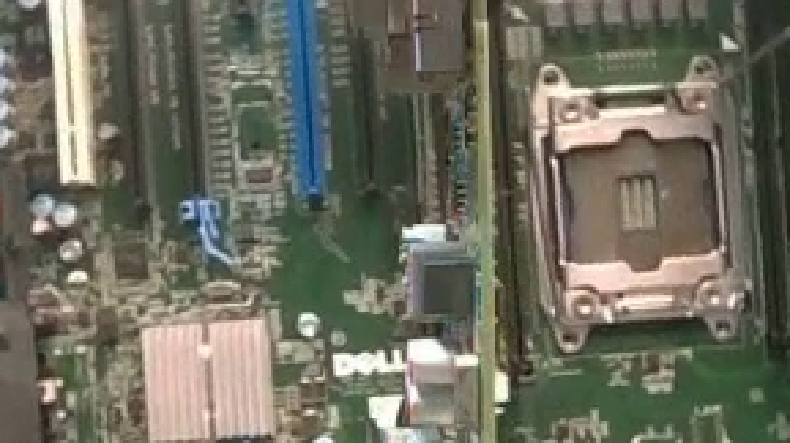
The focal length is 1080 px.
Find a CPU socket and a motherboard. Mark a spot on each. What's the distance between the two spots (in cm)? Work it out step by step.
CPU socket: at (638, 187), depth: about 38.6 cm
Motherboard: at (236, 233), depth: about 38.4 cm
Offset across the image: about 14.5 cm
Depth offset = 38.6 - 38.4 = 0.2 cm
Distance = sqrt(offset across the image^2 + depth offset^2) = sqrt(14.5^2 + 0.2^2) = 14.5 cm
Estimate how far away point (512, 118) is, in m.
0.39
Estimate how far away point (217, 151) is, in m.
0.38
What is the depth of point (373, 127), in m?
0.38
